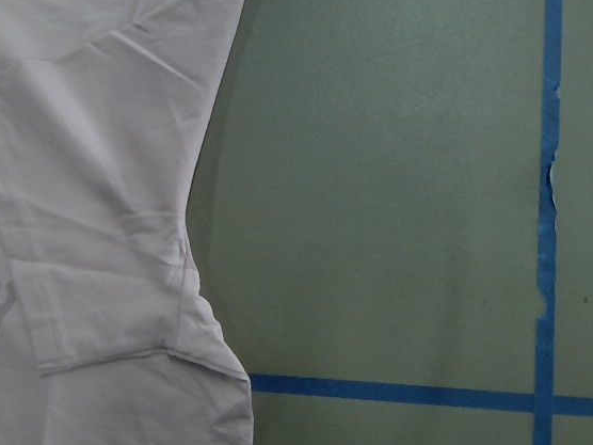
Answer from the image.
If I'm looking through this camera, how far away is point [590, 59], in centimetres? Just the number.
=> 28.4
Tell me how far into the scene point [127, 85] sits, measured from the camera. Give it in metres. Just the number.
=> 0.296
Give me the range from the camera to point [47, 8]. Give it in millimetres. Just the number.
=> 303
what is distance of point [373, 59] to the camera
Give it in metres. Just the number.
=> 0.290
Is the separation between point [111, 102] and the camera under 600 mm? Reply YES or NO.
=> YES
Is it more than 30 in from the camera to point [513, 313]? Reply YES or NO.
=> NO
